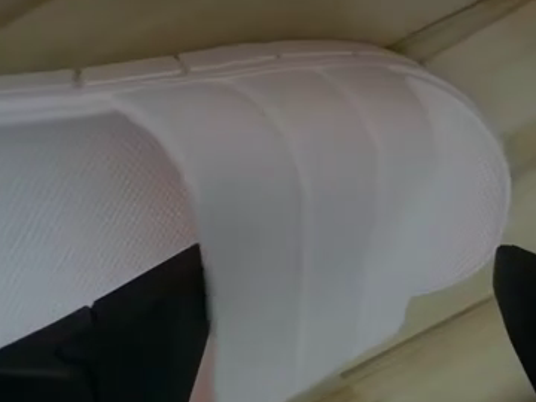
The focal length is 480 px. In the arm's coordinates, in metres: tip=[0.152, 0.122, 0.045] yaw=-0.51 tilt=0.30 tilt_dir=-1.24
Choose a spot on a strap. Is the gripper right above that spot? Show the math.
Strap: at (325, 183)
Going straight down, the gripper lands at: (340, 234)
Gap right in the image ≈ -0.005 m
Gap up in the image ≈ 0.015 m
Image right, in the arm's axes = (cos(yaw), sin(yaw)) = (cos(-0.51), sin(-0.51)) = (0.873, -0.488)
Image up, in the arm's axes = (-sin(yaw), cos(yaw)) = (0.488, 0.873)
Move = gap right × image right + gap up × image up = -0.005 × (0.873, -0.488) + 0.015 × (0.488, 0.873) = (0.003, 0.016) m
Goal = tip + move = (0.152, 0.122) + (0.003, 0.016) = (0.155, 0.138) m
Distance to move = √(0.003² + 0.016²) = 0.016 m
Lined up (within 0.02 m)? 0.016 < 0.02, so yes
